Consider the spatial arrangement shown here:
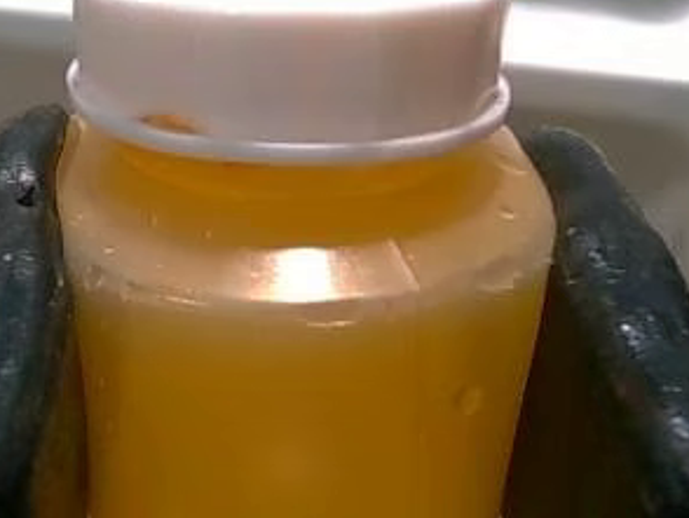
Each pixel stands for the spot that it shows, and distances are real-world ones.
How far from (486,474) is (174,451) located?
26 millimetres

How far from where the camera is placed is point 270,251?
64mm

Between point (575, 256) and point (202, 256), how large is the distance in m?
0.028

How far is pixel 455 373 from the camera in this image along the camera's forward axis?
0.069m

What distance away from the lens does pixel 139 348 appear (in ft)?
0.216

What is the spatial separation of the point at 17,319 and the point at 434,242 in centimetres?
2.9

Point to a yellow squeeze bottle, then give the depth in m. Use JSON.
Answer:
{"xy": [284, 411], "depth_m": 0.066}

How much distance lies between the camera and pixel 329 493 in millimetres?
71

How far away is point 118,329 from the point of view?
0.217ft

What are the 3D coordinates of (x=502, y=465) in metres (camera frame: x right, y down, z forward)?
(0.013, 0.017, 0.081)

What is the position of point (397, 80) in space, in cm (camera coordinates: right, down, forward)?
(0.3, -1.2, 6.1)

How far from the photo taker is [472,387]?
71 millimetres

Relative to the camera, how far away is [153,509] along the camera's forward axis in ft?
0.240

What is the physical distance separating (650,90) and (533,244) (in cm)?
9.5

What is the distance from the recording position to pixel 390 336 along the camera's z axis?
65 mm
